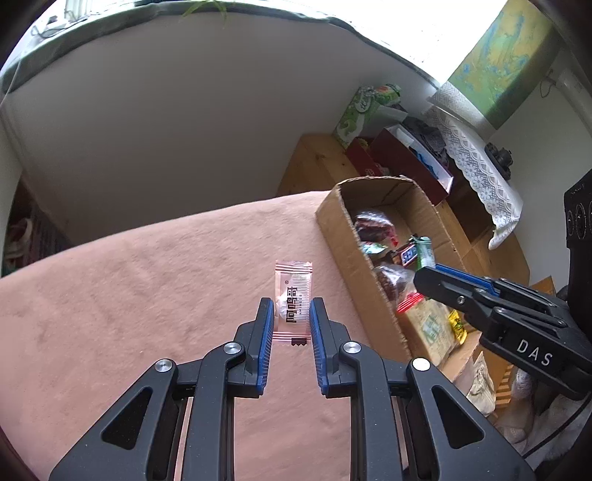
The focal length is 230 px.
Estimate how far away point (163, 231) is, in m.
0.217
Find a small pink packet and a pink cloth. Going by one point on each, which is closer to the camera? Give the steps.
Small pink packet: at (292, 276), depth ≈ 13.2 cm
Pink cloth: at (206, 278), depth ≈ 21.3 cm
Depths: 13.2 < 21.3
Closer to the camera: small pink packet
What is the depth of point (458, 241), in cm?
84.7
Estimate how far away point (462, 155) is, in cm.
80.1
